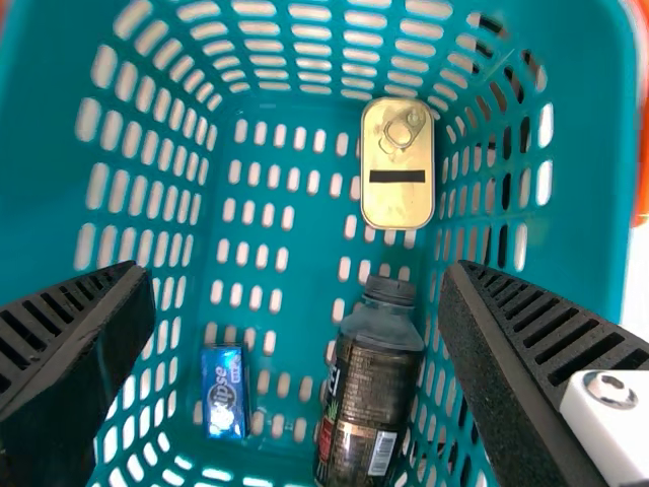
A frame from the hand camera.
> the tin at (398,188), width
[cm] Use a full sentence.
From the image, the width of the tin at (398,188) is estimated at 5.7 cm.
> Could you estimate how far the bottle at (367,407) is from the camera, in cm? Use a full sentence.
In this image, the depth of the bottle at (367,407) is roughly 28.1 cm.
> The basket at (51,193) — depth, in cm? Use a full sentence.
The range from the camera to the basket at (51,193) is 18.3 cm.
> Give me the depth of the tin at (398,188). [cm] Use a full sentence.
Measured from the camera, the tin at (398,188) is 30.4 cm away.
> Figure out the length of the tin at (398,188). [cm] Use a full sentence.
Physically, the tin at (398,188) is about 10.1 cm in length.
